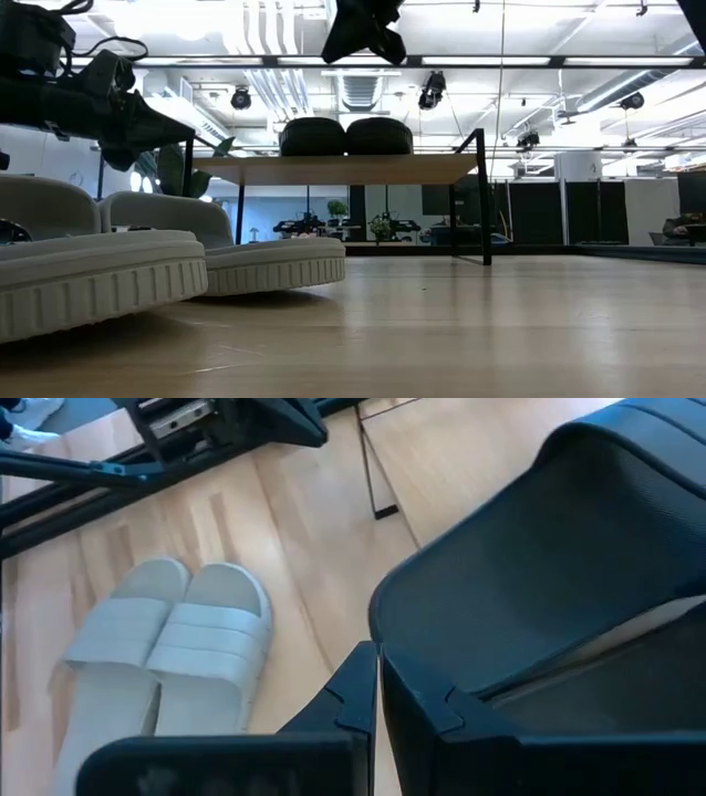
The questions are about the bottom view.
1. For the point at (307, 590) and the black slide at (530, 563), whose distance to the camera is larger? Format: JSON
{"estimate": "point at (307, 590)"}
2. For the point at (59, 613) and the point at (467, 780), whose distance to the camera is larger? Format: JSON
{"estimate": "point at (59, 613)"}
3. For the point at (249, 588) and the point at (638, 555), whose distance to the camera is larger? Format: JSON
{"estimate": "point at (249, 588)"}
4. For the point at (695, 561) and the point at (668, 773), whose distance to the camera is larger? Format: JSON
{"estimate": "point at (695, 561)"}
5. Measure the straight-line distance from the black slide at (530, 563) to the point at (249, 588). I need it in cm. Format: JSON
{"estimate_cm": 27.8}
